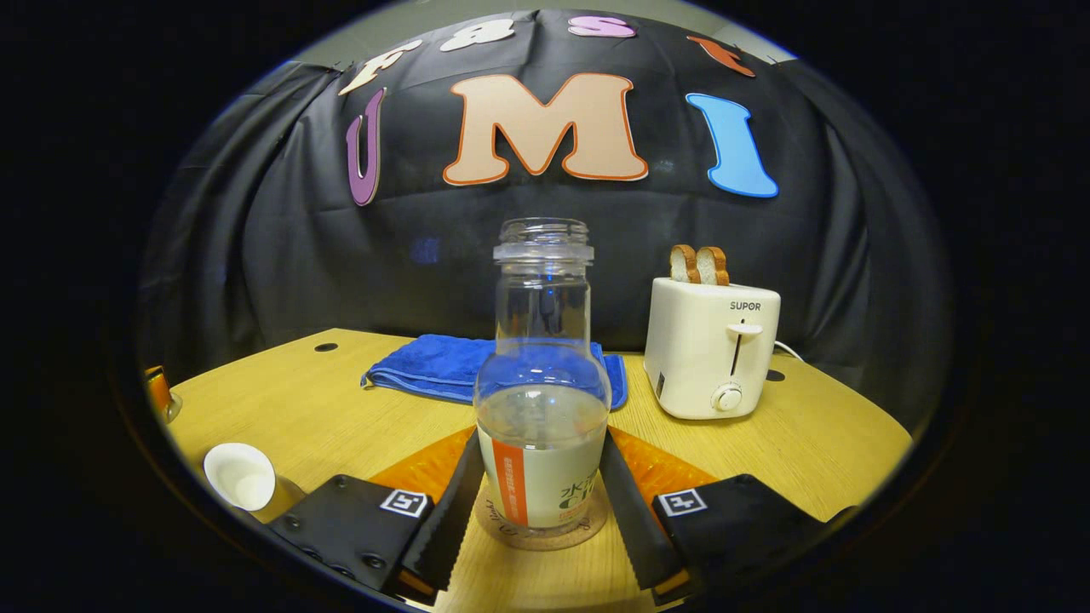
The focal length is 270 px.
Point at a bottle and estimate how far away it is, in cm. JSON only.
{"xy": [542, 398], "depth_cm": 9.4}
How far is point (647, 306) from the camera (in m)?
0.47
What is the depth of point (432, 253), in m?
0.49
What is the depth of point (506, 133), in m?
0.41
